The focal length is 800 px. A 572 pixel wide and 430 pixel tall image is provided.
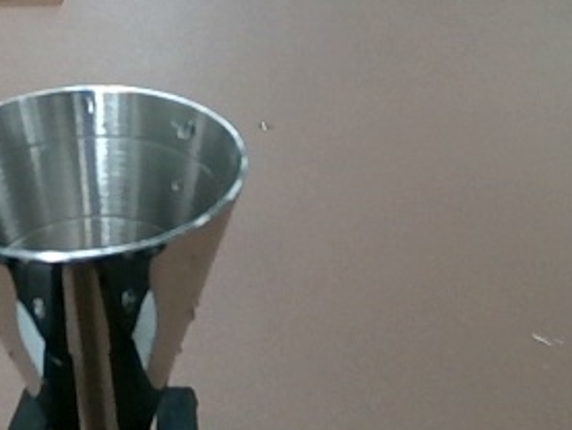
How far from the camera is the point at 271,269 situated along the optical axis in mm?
282

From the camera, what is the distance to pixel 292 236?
29.8 centimetres

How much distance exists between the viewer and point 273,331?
25.6 cm

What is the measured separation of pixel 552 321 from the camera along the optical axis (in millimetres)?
269

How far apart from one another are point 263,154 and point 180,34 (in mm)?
148

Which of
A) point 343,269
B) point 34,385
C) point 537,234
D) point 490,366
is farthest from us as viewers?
point 537,234

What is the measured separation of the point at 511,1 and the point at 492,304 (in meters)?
0.31

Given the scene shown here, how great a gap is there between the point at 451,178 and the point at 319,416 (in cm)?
14.1

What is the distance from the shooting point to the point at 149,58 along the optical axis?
0.43 meters

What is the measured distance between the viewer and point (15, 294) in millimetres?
105

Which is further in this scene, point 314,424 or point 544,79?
point 544,79

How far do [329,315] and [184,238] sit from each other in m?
0.16

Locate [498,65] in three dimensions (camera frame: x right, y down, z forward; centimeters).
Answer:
(11.1, -8.0, 43.7)

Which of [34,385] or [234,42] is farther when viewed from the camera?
[234,42]

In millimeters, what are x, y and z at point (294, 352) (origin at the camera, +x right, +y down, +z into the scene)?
(2, 41, 249)

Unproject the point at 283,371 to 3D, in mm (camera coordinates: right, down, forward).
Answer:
(-1, 45, 243)

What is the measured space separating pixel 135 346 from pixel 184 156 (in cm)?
3.4

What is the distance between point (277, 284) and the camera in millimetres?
275

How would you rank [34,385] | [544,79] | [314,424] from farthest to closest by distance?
1. [544,79]
2. [314,424]
3. [34,385]

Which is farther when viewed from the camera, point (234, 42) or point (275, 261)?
point (234, 42)

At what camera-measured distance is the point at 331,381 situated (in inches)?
9.49

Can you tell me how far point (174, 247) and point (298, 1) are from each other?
0.43m

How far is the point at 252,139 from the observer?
0.36m
